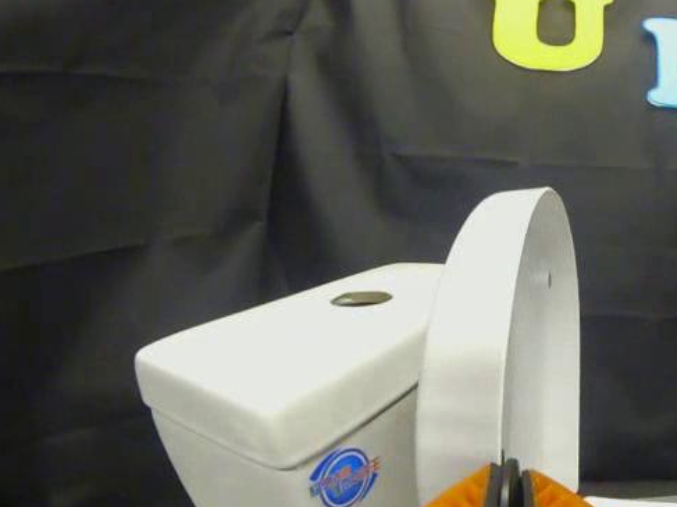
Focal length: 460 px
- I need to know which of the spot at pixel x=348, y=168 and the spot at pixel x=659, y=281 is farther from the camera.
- The spot at pixel x=348, y=168
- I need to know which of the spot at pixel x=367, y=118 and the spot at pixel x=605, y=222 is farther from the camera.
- The spot at pixel x=367, y=118
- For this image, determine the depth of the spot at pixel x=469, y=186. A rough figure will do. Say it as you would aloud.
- Ninety-nine centimetres
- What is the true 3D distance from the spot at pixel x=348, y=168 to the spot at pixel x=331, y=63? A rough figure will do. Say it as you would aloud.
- Thirty-three centimetres
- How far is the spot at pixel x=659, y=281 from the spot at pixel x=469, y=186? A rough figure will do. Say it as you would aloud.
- Fifty centimetres
